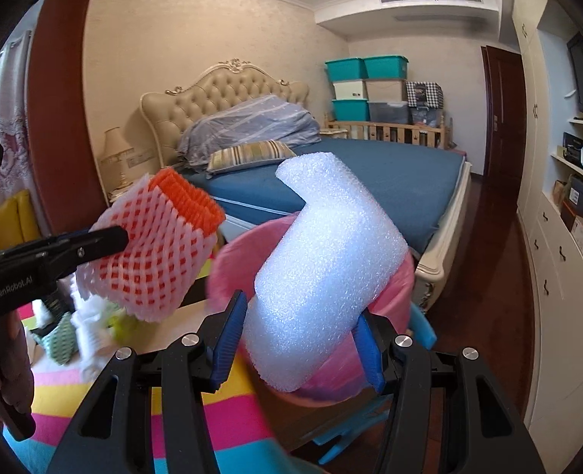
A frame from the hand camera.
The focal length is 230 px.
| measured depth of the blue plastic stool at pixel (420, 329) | 367 mm |
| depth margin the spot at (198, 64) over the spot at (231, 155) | 362 mm |
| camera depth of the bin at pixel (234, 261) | 303 mm |
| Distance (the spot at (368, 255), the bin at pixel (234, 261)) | 242 mm |
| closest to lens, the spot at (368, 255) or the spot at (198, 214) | The spot at (368, 255) |
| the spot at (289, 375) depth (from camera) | 87 mm |
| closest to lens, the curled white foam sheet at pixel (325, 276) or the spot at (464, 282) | The curled white foam sheet at pixel (325, 276) |
